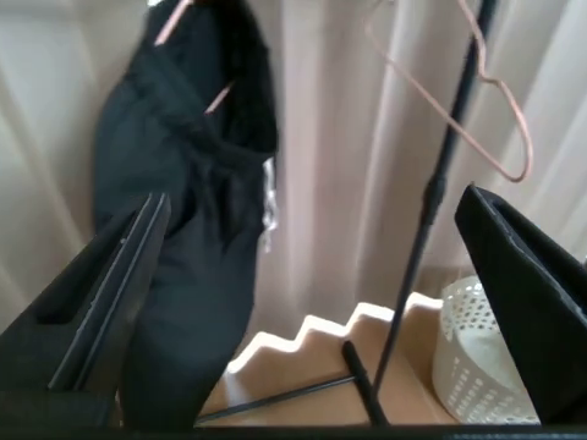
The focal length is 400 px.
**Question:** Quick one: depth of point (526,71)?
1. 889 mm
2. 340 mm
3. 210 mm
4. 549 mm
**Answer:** 1

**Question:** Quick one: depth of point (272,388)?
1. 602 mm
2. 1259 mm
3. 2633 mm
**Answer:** 2

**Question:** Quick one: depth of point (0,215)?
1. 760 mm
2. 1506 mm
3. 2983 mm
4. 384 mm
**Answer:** 1

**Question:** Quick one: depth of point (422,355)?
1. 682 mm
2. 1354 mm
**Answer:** 2

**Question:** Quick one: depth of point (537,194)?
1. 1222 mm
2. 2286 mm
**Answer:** 1

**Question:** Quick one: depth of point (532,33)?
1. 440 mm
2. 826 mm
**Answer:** 2

